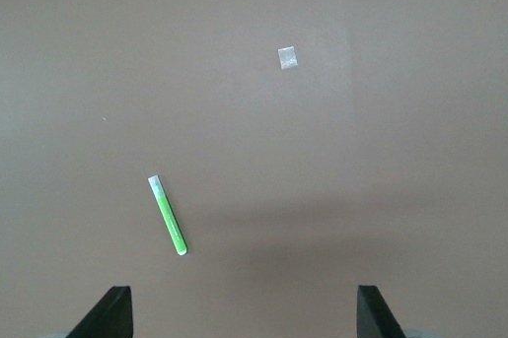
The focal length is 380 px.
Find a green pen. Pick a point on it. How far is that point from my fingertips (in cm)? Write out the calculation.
Where the fingertips would meet: pixel (245, 294), depth ≈ 16.4 cm
Green pen: pixel (155, 184), depth ≈ 59.5 cm
Ahead = object depth - fingertip depth = 59.5 - 16.4 = 43.1 cm
Right of the fingertips ≈ -16.7 cm
Down from the fingertips ≈ -0.8 cm
Total distance = √(ahead² + right² + down²) = √(43.1² + (-16.7)² + (-0.8)²) = 46.2 cm
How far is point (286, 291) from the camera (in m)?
0.598
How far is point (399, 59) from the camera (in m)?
0.545
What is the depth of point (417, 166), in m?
0.559
